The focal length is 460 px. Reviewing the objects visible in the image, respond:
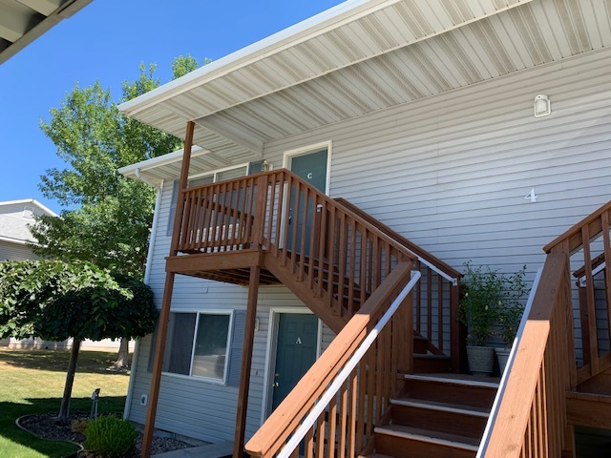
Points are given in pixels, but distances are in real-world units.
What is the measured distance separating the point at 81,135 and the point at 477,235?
19197 millimetres

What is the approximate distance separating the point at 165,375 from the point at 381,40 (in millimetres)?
7355

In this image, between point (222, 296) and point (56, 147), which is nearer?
point (222, 296)

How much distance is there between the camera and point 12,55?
2.39 m

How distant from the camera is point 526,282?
5.29 m

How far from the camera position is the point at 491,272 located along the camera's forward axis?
547 cm

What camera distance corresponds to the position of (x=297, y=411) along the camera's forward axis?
250 cm

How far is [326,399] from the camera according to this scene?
2713 millimetres

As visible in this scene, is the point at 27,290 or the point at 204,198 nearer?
the point at 204,198

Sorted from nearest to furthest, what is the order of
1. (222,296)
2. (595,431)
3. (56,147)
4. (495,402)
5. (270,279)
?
(495,402) → (595,431) → (270,279) → (222,296) → (56,147)

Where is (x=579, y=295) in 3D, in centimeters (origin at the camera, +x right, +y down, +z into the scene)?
(253, 61, 427)

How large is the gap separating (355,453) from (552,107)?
4.70 m

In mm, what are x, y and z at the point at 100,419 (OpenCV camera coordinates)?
(-2925, 2721, 6609)

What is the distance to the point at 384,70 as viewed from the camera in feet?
20.2

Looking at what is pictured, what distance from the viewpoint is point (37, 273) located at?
9.07m

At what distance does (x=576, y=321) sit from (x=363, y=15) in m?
3.94

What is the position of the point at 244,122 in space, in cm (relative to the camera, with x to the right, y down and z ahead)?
(-104, -182, 791)

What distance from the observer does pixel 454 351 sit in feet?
16.6

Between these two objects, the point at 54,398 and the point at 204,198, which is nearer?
the point at 204,198

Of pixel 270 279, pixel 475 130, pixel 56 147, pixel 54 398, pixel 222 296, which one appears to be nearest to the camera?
pixel 475 130

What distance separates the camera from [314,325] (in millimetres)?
7320

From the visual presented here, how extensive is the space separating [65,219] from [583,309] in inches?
702

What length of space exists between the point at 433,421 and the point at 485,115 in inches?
165
